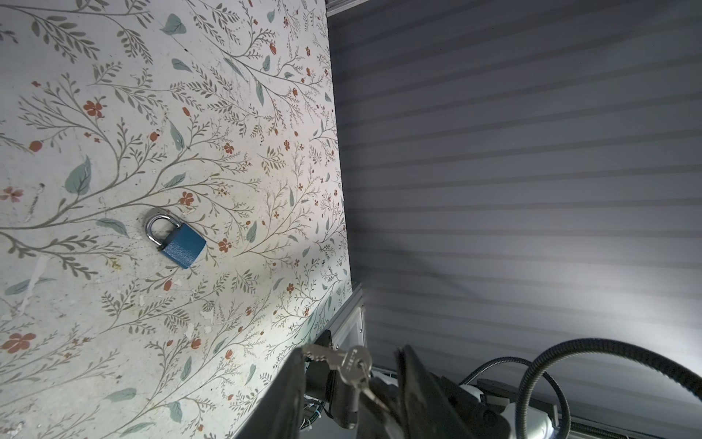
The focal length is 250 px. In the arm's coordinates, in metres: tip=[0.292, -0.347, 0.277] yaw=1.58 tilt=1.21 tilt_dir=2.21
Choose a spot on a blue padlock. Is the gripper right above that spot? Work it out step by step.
Blue padlock: pixel (178, 243)
Spot straight below the gripper: (59, 304)
Offset right in the image ≈ 0.079 m
Offset up in the image ≈ 0.048 m
Image right, in the arm's axes = (cos(yaw), sin(yaw)) = (cos(1.58), sin(1.58)) = (-0.009, 1.000)
Image up, in the arm's axes = (-sin(yaw), cos(yaw)) = (-1.000, -0.009)
Move = offset right × image right + offset up × image up = 0.079 × (-0.009, 1.000) + 0.048 × (-1.000, -0.009) = (-0.049, 0.079) m
Goal = tip + move = (0.292, -0.347) + (-0.049, 0.079) = (0.243, -0.268) m
Length of the move = √((-0.049)² + 0.079²) = 0.093 m
Lined up (within 0.02 m)? 0.093 ≥ 0.02, so no
